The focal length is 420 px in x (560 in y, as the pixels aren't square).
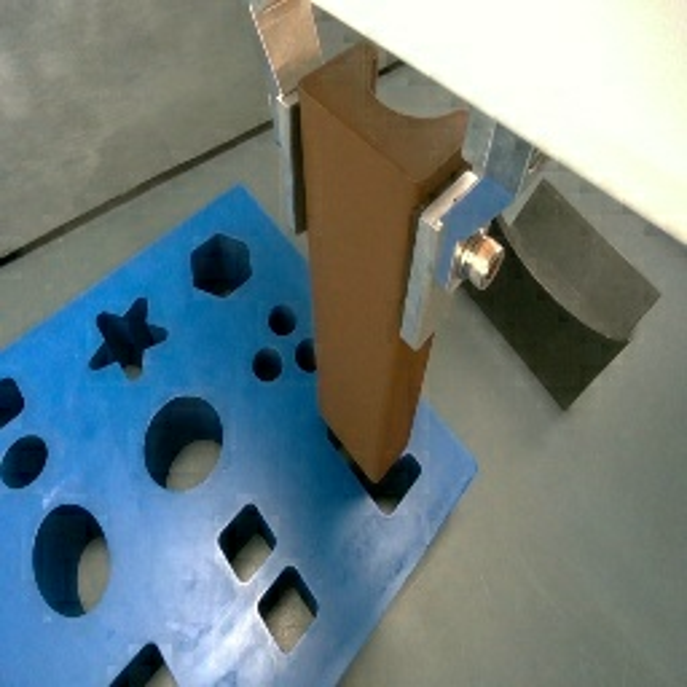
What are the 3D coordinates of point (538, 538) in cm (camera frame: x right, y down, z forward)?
(13.7, 9.7, 28.1)

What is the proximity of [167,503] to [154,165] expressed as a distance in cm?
24.8

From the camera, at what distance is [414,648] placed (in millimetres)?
248

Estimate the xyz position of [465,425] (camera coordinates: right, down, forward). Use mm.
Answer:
(96, 44, 310)

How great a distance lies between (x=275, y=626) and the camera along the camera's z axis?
0.244 m

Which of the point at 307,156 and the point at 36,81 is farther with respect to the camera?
the point at 36,81

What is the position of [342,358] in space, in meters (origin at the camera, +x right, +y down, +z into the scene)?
(0.003, 0.004, 0.185)

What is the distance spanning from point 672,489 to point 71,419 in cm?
40.3

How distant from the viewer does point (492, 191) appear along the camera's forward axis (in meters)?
0.101

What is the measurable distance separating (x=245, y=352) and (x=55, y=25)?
10.09 inches

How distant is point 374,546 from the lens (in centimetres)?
22.1

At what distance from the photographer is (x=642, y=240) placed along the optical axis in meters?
0.410

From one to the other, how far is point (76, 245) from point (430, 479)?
0.312 metres

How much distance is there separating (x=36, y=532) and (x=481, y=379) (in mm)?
294

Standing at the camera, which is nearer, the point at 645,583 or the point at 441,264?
the point at 441,264

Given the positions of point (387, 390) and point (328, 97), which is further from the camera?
point (387, 390)

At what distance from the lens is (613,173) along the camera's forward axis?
0.068 meters

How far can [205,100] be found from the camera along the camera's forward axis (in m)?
0.385

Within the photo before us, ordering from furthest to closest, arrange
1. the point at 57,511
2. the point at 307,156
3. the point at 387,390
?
the point at 57,511, the point at 387,390, the point at 307,156

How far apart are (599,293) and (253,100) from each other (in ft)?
1.119

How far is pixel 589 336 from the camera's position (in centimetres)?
28.1

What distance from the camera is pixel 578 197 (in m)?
0.427

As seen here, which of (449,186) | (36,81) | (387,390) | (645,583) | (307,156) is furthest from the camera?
(36,81)
